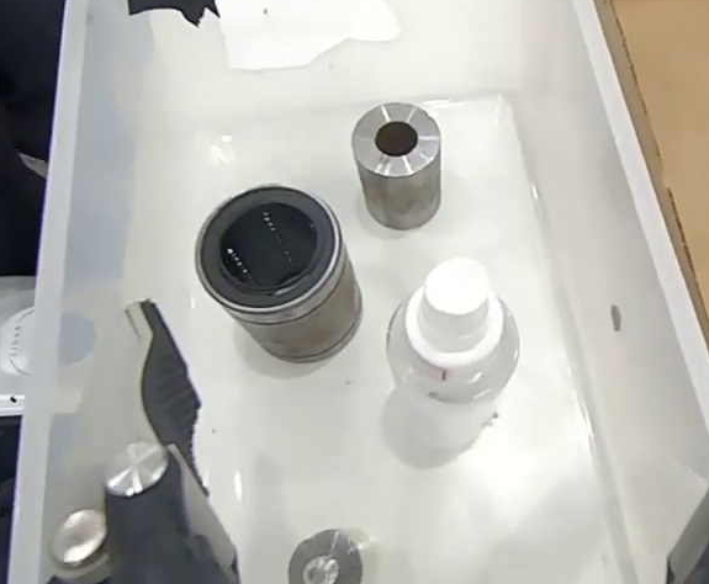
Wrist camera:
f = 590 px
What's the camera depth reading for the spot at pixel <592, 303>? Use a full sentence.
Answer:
The z-distance from the camera to the spot at pixel <592, 303> is 0.262 m.
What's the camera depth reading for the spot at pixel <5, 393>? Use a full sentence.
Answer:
The z-distance from the camera to the spot at pixel <5, 393> is 0.536 m.
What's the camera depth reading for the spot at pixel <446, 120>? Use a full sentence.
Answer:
The z-distance from the camera to the spot at pixel <446, 120> is 0.313 m.
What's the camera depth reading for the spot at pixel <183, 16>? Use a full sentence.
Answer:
The z-distance from the camera to the spot at pixel <183, 16> is 0.261 m.
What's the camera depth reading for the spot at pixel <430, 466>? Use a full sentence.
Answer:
The z-distance from the camera to the spot at pixel <430, 466> is 0.254 m.
